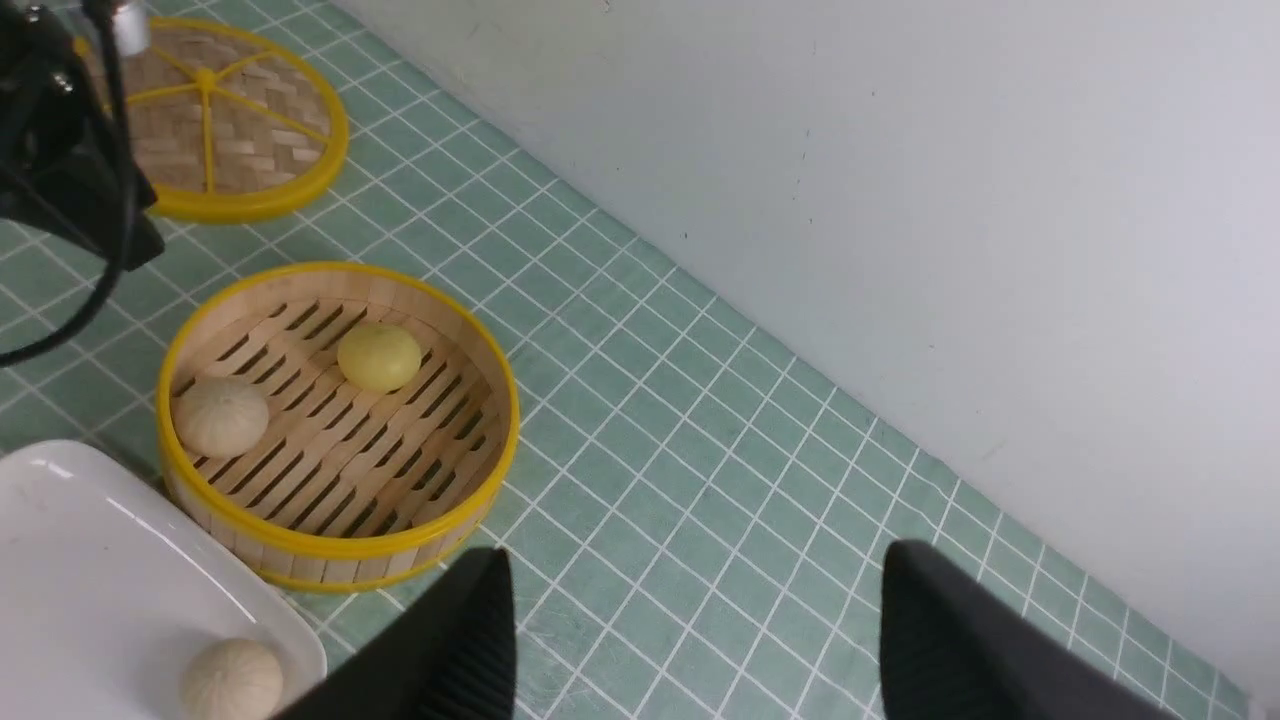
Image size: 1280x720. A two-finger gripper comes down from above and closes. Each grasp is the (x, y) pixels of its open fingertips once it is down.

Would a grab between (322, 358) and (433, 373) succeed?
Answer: Yes

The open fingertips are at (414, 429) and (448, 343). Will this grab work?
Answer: No

